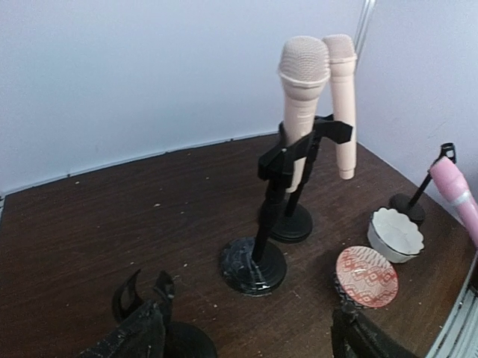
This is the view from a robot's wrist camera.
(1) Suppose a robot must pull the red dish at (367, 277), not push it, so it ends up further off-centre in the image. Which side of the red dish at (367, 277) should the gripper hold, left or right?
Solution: right
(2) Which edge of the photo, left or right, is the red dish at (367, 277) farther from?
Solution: left
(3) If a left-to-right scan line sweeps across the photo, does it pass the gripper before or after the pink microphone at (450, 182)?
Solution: before
